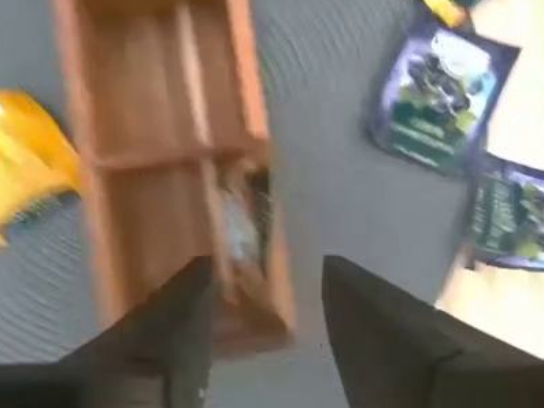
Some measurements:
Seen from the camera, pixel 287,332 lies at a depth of 16.8 centimetres.
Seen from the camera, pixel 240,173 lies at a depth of 17.6 centimetres.
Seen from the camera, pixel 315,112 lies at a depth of 23.7 centimetres.
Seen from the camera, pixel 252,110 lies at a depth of 18.2 centimetres.
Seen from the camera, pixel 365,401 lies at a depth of 8.5 centimetres.
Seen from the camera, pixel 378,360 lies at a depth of 7.9 centimetres.
